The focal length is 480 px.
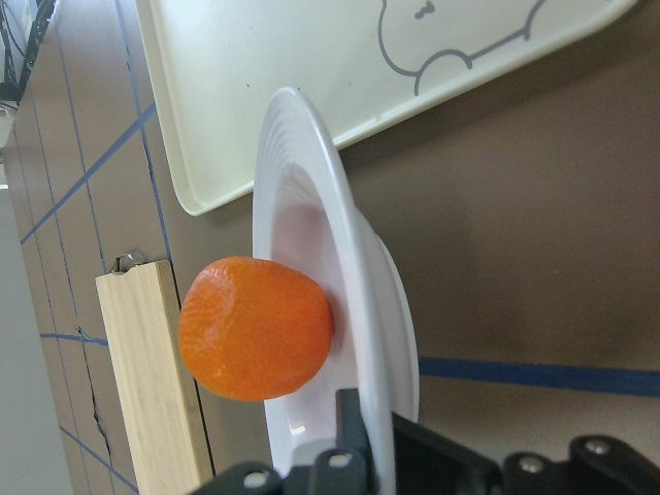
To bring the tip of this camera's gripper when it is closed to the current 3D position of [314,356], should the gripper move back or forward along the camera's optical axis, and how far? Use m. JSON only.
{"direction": "forward", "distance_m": 0.045}

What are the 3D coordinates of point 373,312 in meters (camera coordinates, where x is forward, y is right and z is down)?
(0.120, 0.010, 0.016)

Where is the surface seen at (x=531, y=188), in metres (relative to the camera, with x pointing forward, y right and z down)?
(0.192, 0.080, -0.024)

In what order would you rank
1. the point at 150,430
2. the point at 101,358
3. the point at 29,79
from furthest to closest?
the point at 29,79
the point at 101,358
the point at 150,430

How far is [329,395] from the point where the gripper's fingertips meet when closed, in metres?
0.06

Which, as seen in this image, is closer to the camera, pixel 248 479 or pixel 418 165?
pixel 248 479

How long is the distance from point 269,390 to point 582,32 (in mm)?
181

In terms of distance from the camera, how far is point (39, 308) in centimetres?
114.6

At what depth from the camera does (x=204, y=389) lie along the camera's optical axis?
477mm

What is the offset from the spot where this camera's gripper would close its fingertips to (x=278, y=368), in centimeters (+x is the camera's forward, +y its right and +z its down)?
(4.1, -3.4, -0.7)

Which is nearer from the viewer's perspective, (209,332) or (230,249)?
(209,332)

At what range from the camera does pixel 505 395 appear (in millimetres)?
215

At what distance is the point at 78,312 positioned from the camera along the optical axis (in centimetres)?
85.1

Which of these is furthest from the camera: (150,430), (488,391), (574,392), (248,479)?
(150,430)

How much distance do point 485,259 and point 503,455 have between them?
0.09m

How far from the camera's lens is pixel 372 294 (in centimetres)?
12.1

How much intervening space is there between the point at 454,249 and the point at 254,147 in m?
0.17

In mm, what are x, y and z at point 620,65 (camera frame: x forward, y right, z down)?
(162, 98, -62)

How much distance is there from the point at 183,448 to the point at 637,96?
52.2cm

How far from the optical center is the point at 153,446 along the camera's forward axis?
597mm

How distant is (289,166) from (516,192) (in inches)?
3.69

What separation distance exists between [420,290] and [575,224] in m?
0.08

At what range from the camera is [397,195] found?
0.24 metres

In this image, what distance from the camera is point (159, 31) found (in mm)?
418

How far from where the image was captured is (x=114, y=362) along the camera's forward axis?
66.5cm

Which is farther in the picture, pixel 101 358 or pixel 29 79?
pixel 29 79

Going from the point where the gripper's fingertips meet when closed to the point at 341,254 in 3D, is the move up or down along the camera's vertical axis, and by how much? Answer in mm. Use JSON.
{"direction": "up", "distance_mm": 56}
